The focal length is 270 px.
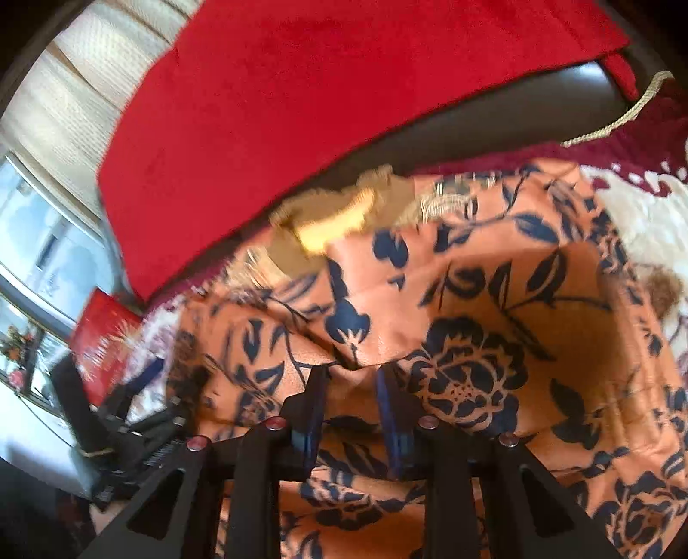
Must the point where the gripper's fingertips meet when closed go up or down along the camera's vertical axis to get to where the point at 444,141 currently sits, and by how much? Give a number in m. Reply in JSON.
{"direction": "up", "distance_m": 0.222}

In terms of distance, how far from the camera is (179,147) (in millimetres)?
400

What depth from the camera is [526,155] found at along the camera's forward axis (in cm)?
17.8

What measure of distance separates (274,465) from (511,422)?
0.089m

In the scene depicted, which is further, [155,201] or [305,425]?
[155,201]

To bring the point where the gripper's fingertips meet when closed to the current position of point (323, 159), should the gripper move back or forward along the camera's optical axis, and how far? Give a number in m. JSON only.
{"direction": "forward", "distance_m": 0.190}

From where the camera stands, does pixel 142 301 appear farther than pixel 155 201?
Yes

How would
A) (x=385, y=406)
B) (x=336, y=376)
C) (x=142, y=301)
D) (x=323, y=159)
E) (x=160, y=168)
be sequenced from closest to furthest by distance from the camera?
1. (x=385, y=406)
2. (x=336, y=376)
3. (x=323, y=159)
4. (x=160, y=168)
5. (x=142, y=301)

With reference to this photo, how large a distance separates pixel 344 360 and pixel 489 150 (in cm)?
27.6

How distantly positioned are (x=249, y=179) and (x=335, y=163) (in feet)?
0.538

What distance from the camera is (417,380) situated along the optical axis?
0.377 feet

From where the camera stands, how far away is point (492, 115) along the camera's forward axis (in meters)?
0.210

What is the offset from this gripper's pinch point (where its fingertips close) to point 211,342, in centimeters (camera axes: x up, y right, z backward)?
(0.4, -11.2, -6.3)

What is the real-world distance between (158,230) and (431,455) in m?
0.744

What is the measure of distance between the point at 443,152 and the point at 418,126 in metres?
0.043

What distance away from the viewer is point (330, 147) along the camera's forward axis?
309 millimetres

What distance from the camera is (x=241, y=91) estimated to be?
0.315 metres

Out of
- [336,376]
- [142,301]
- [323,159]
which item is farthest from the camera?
[142,301]

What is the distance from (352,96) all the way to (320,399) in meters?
0.347

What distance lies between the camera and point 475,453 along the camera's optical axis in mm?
67

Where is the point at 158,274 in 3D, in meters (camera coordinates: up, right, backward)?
(0.082, -0.553, -0.622)

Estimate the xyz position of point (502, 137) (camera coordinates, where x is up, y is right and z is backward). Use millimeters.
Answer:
(186, 174, -218)

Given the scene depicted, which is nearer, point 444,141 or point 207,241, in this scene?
point 444,141

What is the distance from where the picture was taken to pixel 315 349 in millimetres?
143

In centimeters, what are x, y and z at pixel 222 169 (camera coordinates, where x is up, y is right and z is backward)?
(24.3, -23.0, -39.9)

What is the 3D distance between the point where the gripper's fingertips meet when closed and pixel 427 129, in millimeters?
281

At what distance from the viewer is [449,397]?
10.3cm
